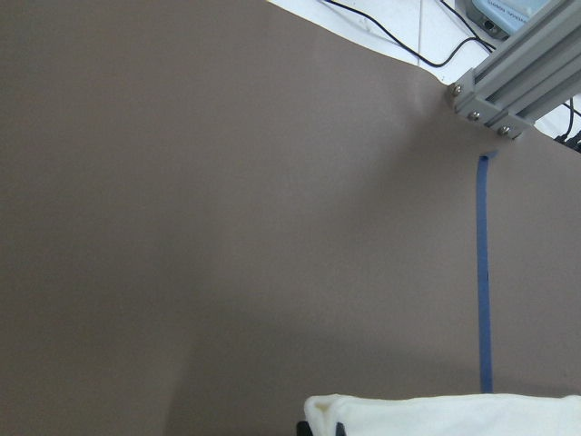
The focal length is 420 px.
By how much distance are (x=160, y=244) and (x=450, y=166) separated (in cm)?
23.0

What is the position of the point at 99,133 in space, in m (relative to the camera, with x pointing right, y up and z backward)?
(-0.107, 0.049, -0.235)

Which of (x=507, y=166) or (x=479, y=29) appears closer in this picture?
(x=507, y=166)

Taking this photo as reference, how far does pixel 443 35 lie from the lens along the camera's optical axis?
1.886ft

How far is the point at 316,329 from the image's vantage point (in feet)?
0.793

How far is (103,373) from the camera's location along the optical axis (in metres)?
0.195

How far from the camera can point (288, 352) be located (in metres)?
0.230

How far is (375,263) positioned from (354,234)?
0.076ft

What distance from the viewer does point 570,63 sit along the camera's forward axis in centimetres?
28.9

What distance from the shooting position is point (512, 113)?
0.341 meters

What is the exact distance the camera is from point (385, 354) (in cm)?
25.2

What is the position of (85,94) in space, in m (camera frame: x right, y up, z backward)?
(-0.117, 0.072, -0.240)

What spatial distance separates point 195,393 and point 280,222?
0.106m

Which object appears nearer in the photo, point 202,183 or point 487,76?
point 202,183

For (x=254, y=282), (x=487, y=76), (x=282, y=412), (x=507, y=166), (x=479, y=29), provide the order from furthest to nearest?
1. (x=479, y=29)
2. (x=507, y=166)
3. (x=487, y=76)
4. (x=254, y=282)
5. (x=282, y=412)

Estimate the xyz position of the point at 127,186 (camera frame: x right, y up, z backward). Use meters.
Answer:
(-0.089, 0.018, -0.230)

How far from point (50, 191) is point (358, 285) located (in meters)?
0.180

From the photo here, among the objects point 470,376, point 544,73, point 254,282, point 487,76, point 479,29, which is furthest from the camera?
point 479,29

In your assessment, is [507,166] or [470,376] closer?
[470,376]

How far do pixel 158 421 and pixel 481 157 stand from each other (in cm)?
30.6

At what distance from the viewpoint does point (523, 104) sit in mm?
331

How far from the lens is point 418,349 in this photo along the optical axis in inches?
10.33

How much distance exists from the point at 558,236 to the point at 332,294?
8.84 inches
